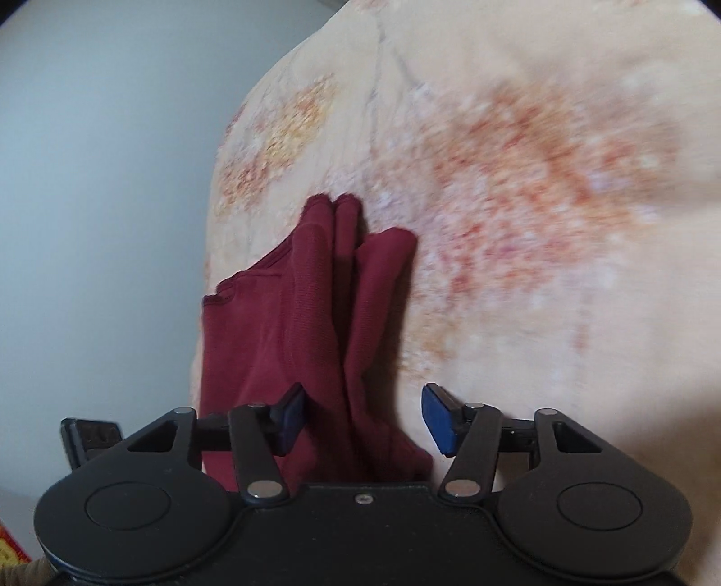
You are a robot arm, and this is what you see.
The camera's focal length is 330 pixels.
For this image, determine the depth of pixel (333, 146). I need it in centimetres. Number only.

27.5

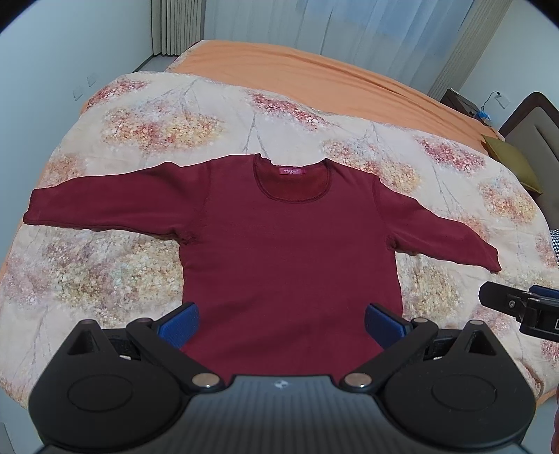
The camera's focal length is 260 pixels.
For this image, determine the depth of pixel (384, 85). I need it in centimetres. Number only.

108.1

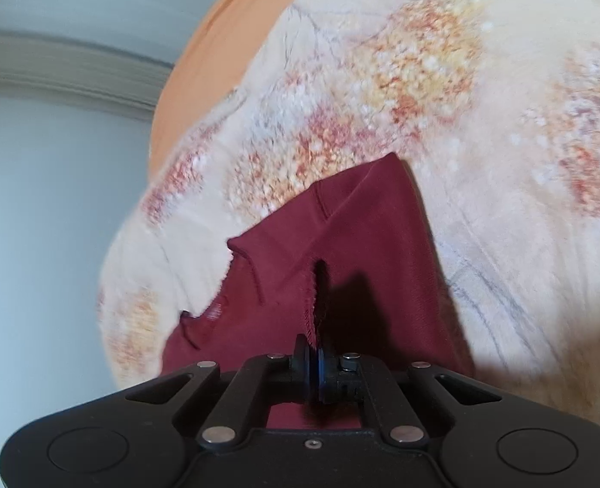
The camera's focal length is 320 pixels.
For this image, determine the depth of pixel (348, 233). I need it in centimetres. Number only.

19.2

